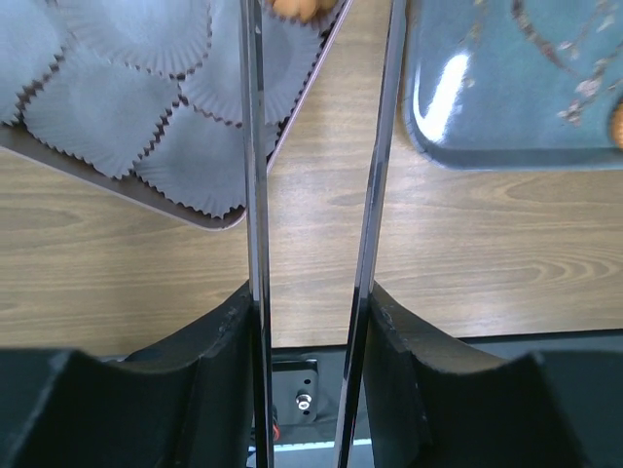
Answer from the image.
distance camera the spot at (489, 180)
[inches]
11.1 inches.
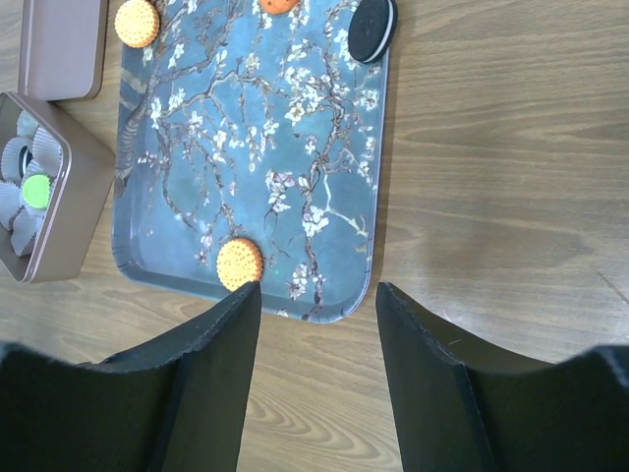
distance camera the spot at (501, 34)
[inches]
10.0 inches.
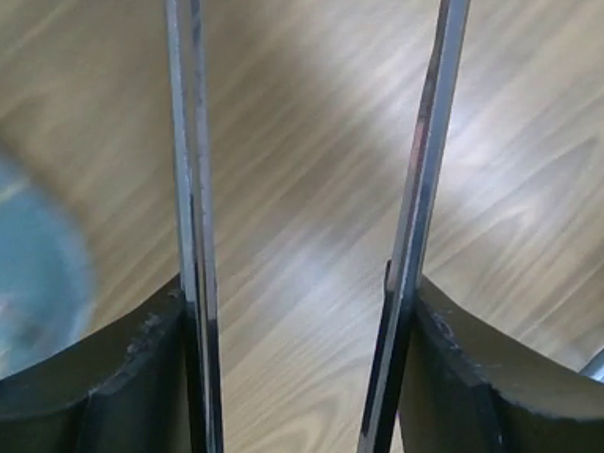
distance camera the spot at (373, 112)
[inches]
9.5 inches.
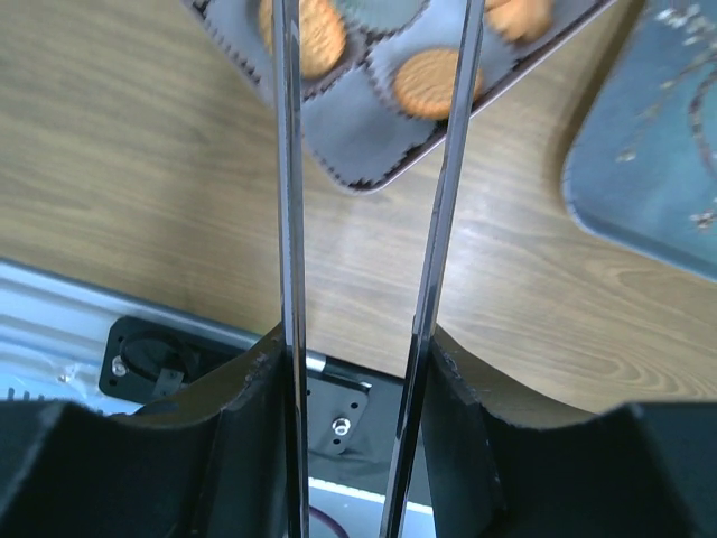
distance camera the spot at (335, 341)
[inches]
13.3 inches.
